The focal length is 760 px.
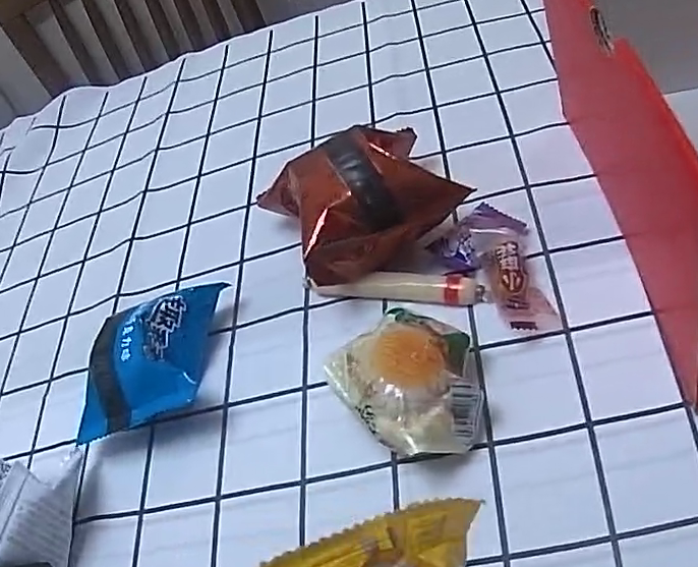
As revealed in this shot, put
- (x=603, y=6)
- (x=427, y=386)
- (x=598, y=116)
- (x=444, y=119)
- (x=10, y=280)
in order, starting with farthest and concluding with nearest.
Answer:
(x=10, y=280), (x=444, y=119), (x=603, y=6), (x=598, y=116), (x=427, y=386)

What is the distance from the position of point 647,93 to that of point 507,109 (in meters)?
0.20

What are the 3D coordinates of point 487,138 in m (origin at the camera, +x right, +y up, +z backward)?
(0.075, 0.081, -0.407)

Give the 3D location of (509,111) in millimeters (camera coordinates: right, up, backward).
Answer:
(89, 100, -418)

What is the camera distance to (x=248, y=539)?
0.928 ft

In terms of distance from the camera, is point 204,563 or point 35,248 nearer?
point 204,563

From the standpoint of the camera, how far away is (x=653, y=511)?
0.777 ft

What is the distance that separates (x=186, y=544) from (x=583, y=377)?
0.568ft

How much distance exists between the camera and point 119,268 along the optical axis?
0.44 metres

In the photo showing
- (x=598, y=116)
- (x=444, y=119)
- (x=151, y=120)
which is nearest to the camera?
(x=598, y=116)

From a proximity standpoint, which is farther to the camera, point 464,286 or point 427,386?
point 464,286

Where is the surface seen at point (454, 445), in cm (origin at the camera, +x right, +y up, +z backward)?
(3.8, -5.8, -26.7)

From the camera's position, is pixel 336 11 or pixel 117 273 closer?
pixel 117 273

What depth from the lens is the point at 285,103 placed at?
1.646ft

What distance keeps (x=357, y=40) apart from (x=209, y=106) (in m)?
0.12

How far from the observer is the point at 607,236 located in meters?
0.33

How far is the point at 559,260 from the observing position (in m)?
0.33

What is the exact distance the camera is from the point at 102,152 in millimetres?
549

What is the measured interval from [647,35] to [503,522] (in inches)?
10.35

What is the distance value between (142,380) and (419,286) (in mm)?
127

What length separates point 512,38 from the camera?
475mm

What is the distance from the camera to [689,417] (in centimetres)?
25.7

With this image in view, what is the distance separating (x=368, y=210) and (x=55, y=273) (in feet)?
0.78
